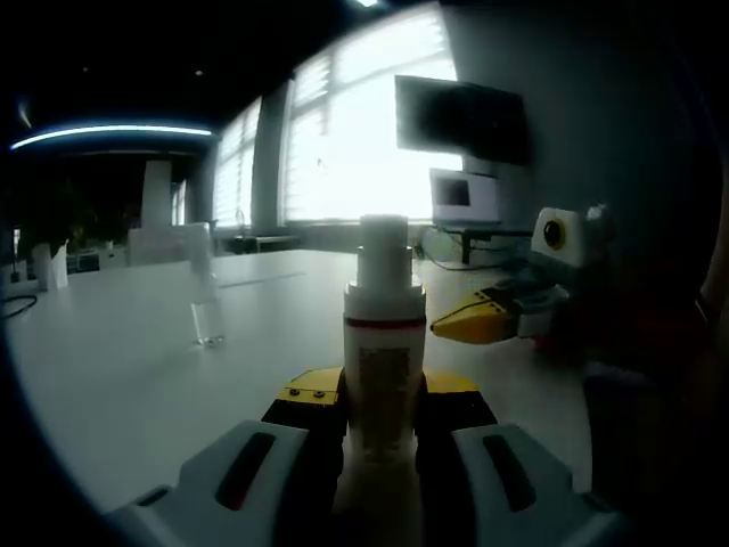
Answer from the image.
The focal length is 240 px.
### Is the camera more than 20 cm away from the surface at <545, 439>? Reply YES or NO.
NO.

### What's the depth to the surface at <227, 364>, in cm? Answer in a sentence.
Looking through the camera, the surface at <227, 364> is about 16.6 cm away.

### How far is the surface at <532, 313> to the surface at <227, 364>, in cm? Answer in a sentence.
In the real scene, the surface at <532, 313> and the surface at <227, 364> are separated by 25.1 cm, point to point.

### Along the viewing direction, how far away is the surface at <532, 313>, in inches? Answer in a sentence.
The camera is separated from the surface at <532, 313> by 6.0 in.

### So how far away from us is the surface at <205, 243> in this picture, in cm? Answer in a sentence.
The distance from the camera to the surface at <205, 243> is 19.1 cm.

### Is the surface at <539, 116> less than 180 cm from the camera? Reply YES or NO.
YES.

